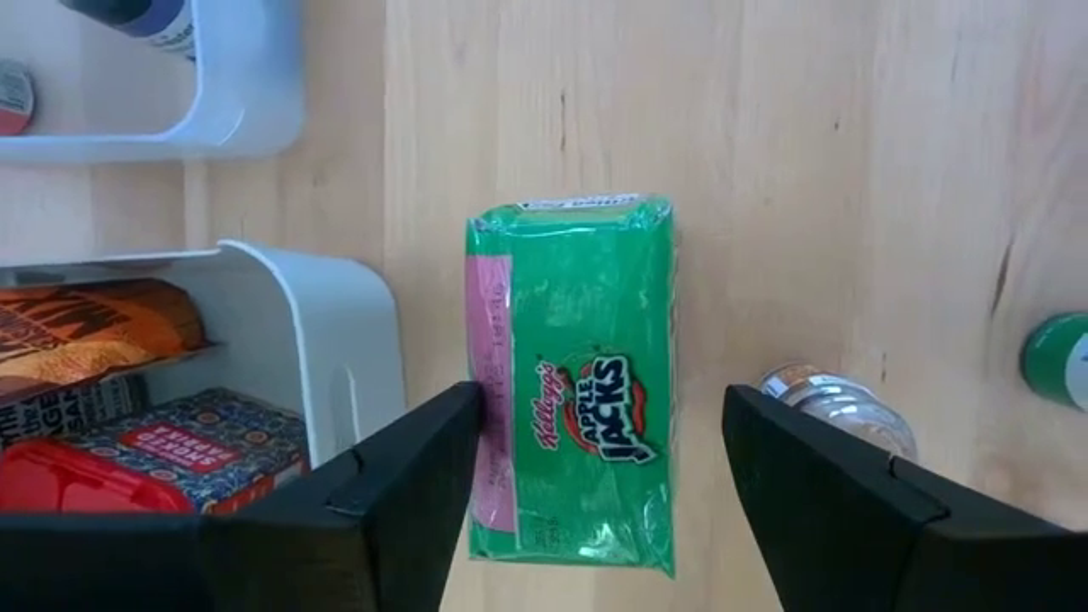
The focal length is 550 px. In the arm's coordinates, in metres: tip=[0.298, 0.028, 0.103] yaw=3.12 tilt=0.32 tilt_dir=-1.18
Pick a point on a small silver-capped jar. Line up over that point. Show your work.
Small silver-capped jar: at (837, 405)
Where the gripper would land: (599, 407)
Error right in the image ≈ 0.070 m
Error up in the image ≈ -0.013 m
Image right, in the arm's axes = (cos(yaw), sin(yaw)) = (cos(3.12), sin(3.12)) = (-1.000, 0.022)
Image up, in the arm's axes = (-sin(yaw), cos(yaw)) = (-0.022, -1.000)
Move = error right * image right + error up * image up = 0.070 * (-1.000, 0.022) + (-0.013) * (-0.022, -1.000) = (-0.070, 0.015) m
New position = tip + move = (0.298, 0.028) + (-0.070, 0.015) = (0.228, 0.043) m
Distance to move = sqrt((-0.070)^2 + 0.015^2) = 0.072 m
Lined up to begin with (within 0.02 m)? 0.072 >= 0.02, so no
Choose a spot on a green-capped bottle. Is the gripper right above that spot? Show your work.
Green-capped bottle: at (1061, 359)
Where the gripper would land: (599, 407)
Error right in the image ≈ 0.151 m
Error up in the image ≈ -0.002 m
Image right, in the arm's axes = (cos(yaw), sin(yaw)) = (cos(3.12), sin(3.12)) = (-1.000, 0.022)
Image up, in the arm's axes = (-sin(yaw), cos(yaw)) = (-0.022, -1.000)
Move = error right * image right + error up * image up = 0.151 * (-1.000, 0.022) + (-0.002) * (-0.022, -1.000) = (-0.151, 0.005) m
New position = tip + move = (0.298, 0.028) + (-0.151, 0.005) = (0.147, 0.033) m
Distance to move = sqrt((-0.151)^2 + 0.005^2) = 0.151 m
Lined up (within 0.02 m)? 0.151 >= 0.02, so no
